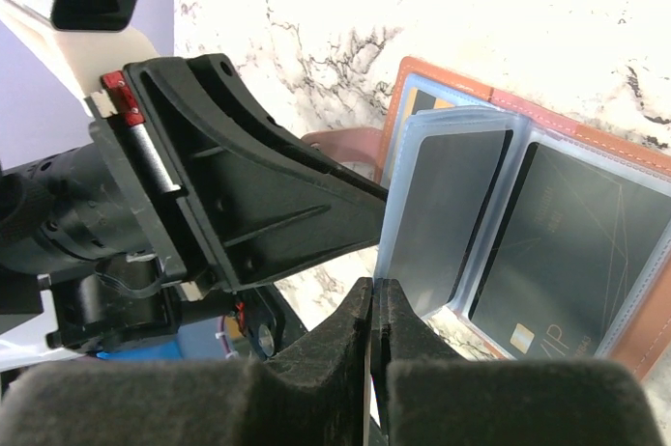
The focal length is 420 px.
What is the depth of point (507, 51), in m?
0.168
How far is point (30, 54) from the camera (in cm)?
46.4
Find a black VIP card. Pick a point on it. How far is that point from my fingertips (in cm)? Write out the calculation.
Where the fingertips would meet: pixel (377, 286), depth ~ 14.9 cm
Black VIP card: pixel (585, 221), depth ~ 14.6 cm
Forward = object depth - fingertip depth = 14.6 - 14.9 = -0.3 cm
Right of the fingertips ~ 7.3 cm
Down from the fingertips ~ -2.3 cm
Total distance = sqrt(forward**2 + right**2 + down**2) = sqrt((-0.3)**2 + 7.3**2 + (-2.3)**2) = 7.7 cm
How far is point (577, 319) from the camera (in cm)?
15.4
